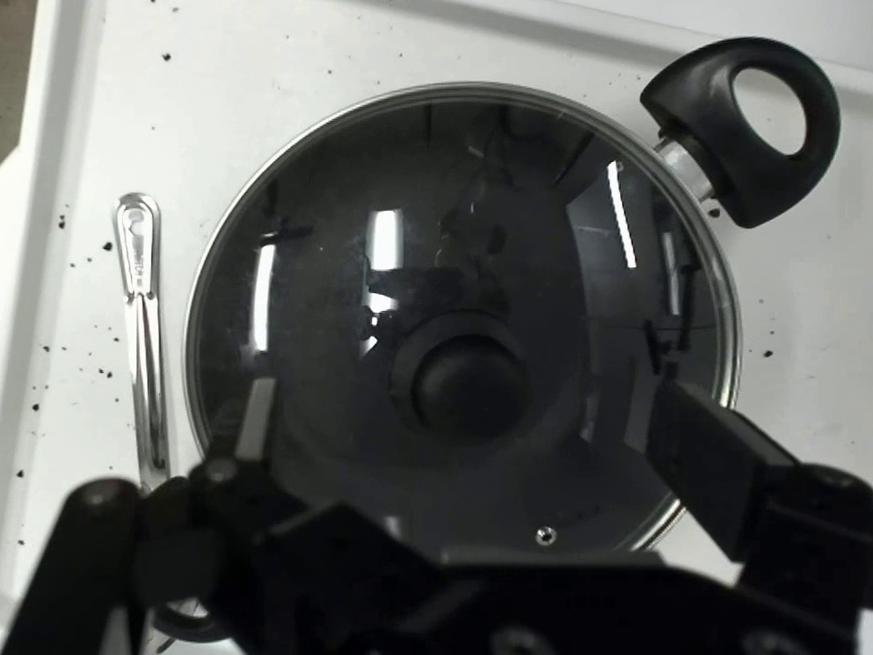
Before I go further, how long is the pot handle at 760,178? Roughly 7.8 cm.
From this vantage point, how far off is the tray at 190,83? Roughly 41.4 cm.
